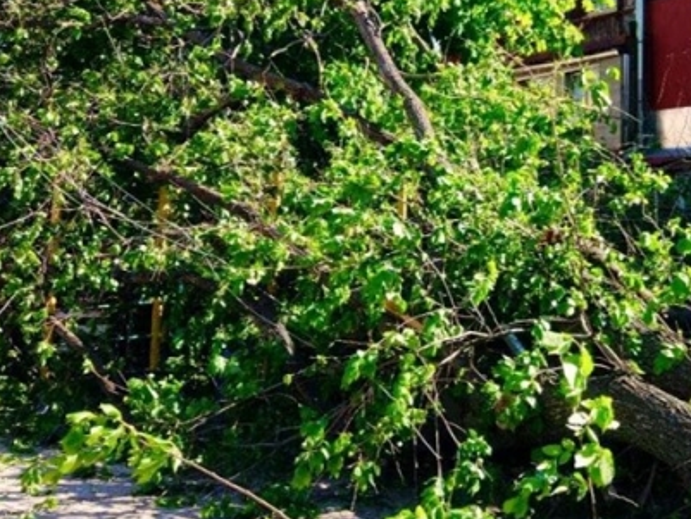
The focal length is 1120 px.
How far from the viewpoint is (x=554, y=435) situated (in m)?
6.72

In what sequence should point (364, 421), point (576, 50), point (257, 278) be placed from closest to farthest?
point (364, 421), point (257, 278), point (576, 50)

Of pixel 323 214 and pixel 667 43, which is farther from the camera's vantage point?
pixel 667 43

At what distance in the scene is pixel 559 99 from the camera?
8.89m

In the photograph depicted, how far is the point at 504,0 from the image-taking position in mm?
12849

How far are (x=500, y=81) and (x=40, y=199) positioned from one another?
385 centimetres

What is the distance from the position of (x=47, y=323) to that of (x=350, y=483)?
10.6 ft

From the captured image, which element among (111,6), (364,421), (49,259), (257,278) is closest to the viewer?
(364,421)

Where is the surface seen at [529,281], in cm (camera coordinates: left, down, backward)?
(-110, 14, -665)

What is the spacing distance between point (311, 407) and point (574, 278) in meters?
1.90

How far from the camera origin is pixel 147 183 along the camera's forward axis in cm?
992

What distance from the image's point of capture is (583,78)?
8.45 meters

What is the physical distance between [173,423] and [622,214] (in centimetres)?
352

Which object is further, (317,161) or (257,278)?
(317,161)

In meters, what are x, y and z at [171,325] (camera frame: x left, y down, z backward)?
(1.42, 0.53, -9.45)

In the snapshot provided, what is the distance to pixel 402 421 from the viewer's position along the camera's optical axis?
6008mm

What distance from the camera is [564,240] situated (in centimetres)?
660

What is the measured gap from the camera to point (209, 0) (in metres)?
10.0

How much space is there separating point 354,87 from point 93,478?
3624mm

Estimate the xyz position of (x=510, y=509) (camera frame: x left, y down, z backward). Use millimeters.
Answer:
(-678, 1024, -4592)

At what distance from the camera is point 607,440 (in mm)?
6400

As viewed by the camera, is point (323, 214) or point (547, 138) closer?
point (323, 214)

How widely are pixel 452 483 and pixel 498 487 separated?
1435 mm
